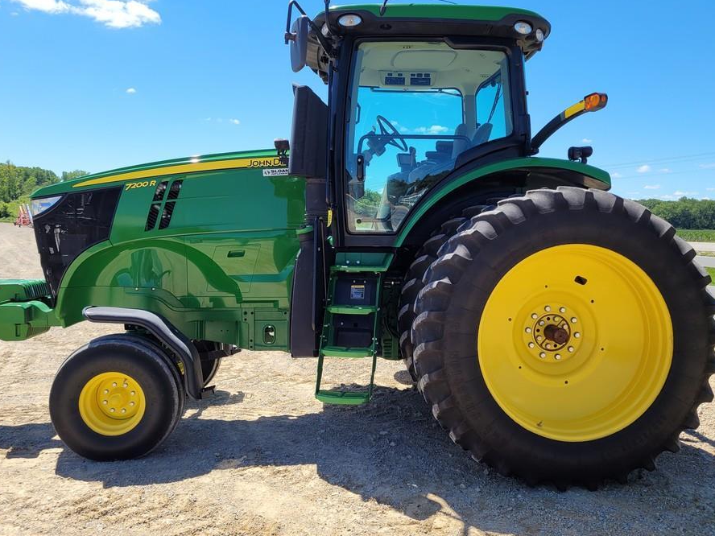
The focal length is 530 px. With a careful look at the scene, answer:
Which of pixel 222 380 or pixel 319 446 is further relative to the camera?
pixel 222 380

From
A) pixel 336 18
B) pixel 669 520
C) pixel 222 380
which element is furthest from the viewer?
pixel 222 380

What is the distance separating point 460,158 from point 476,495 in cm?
200

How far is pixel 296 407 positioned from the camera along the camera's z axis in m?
4.24

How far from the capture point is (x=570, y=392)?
10.0 feet

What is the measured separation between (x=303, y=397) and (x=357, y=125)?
230 cm

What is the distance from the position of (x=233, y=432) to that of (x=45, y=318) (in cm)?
156

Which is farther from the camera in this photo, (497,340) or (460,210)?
(460,210)

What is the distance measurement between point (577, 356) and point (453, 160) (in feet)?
4.73

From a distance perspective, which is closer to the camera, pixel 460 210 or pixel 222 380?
pixel 460 210

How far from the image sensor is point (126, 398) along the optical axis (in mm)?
3326

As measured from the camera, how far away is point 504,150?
11.4 ft

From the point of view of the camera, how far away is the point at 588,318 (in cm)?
307

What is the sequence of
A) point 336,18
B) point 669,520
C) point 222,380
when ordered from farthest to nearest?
point 222,380, point 336,18, point 669,520

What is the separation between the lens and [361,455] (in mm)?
3345

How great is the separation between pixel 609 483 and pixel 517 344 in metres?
0.90

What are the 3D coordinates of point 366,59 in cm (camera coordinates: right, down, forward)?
(6, -138, 346)

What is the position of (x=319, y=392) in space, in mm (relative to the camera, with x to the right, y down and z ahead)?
(-235, 760, 3253)

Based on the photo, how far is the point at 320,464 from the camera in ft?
10.5

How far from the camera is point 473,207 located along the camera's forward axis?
3.23m

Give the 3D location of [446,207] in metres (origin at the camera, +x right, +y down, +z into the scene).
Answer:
(0.59, -0.40, 3.49)

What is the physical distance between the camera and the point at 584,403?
3.06 m

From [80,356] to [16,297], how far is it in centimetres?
93
